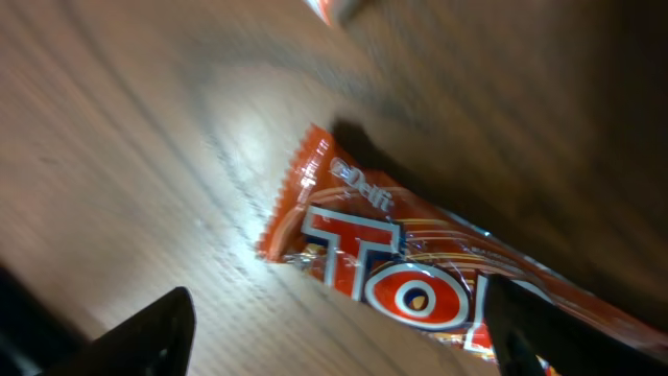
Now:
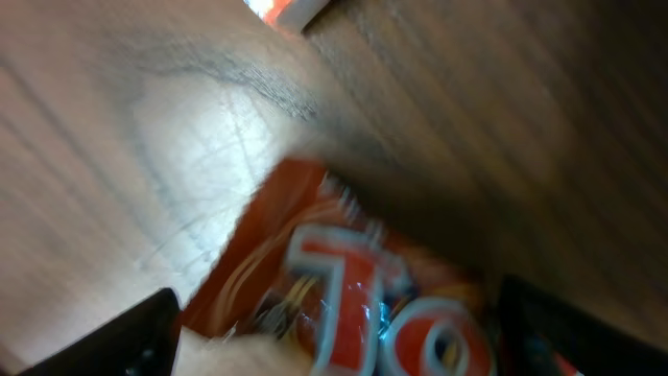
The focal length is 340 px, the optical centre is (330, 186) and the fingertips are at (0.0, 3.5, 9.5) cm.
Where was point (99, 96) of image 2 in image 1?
[177, 82]
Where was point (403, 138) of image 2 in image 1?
[422, 102]
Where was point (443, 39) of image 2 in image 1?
[450, 20]
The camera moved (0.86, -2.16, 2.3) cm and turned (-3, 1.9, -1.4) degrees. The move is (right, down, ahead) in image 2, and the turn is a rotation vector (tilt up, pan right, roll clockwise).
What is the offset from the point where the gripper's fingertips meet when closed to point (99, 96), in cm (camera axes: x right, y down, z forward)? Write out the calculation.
Same point in image 1: (177, 82)
Lens distortion: small
Without the rotation = (177, 82) rotated by (3, -1.9, 1.4) degrees = (163, 56)
Disparity in x = 163 - 99 = 64 px
Pixels from centre = 163 - 330 = -167 px
Depth = (focal length · move right - pixels from centre · move ahead) / disparity = (340 · 0.86 - (-167) · 2.3) / 64 = (292.4 - (-384.1)) / 64 = 676.5 / 64 = 10.6 cm
Right of the camera = (x - centre x) · depth / focal length = (99 - 330) · 10.6 / 340 = -7.2 cm
Down from the camera = (y - centre y) · depth / focal length = (96 - 186) · 10.6 / 340 = -2.8 cm
Offset = (right, down, depth) - fingertips = (-7.2, -2.8, 10.6) - (0.0, 3.5, 9.5) = (-7.2, -6.3, 1.1) cm
Between the fingers? no
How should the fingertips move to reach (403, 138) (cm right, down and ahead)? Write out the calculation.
Same point in image 1: (422, 102)
Lens distortion: small
Without the rotation = (422, 102) rotated by (3, -1.9, 1.4) degrees = (413, 86)
Disparity in y = 86 - 138 = -52 px
Pixels from centre = 86 - 186 = -100 px
Depth = (focal length · move down - pixels from centre · move ahead) / disparity = (340 · (-2.16) - (-100) · 2.3) / (-52) = (-734.4 - (-230)) / (-52) = -504.4 / (-52) = 9.7 cm
Right of the camera = (x - centre x) · depth / focal length = (403 - 330) · 9.7 / 340 = 2.1 cm
Down from the camera = (y - centre y) · depth / focal length = (138 - 186) · 9.7 / 340 = -1.4 cm
Offset = (right, down, depth) - fingertips = (2.1, -1.4, 9.7) - (0.0, 3.5, 9.5) = (2.1, -4.9, 0.2) cm
Between the fingers? no
